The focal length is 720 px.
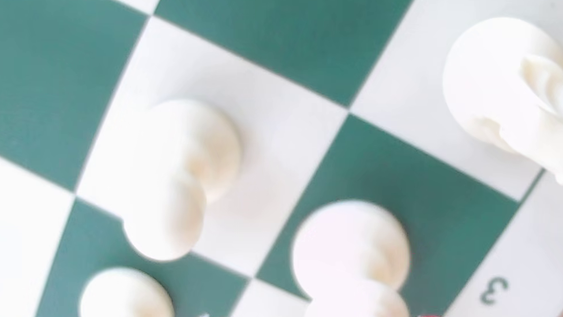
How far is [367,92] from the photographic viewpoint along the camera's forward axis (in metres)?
0.12

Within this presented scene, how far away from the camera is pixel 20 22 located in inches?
4.54

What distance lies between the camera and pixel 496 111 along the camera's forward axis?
9.8cm

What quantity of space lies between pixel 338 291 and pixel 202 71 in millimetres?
43

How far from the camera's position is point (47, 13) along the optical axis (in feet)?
0.38

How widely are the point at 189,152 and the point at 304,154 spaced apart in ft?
0.07

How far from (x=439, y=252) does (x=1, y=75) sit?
88mm

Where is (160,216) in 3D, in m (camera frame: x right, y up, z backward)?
(-0.017, -0.008, -0.097)

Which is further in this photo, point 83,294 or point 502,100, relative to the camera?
point 83,294

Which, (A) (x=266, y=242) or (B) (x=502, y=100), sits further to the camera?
(A) (x=266, y=242)

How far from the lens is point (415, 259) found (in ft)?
0.43

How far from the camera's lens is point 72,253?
132 mm

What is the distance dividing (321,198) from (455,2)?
1.64 inches

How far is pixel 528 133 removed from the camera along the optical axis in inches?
3.41

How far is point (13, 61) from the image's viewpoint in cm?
11.8

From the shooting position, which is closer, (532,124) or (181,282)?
(532,124)

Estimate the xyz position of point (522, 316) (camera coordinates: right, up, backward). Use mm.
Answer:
(48, -32, -135)

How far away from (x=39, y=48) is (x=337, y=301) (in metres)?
0.07

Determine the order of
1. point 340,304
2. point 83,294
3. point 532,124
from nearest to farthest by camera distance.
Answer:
point 532,124 < point 340,304 < point 83,294

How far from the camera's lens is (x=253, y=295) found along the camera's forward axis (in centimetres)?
13.4

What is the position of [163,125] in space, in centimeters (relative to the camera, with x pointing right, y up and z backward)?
(-1.9, 0.6, -11.5)

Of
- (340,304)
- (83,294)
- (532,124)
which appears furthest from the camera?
(83,294)
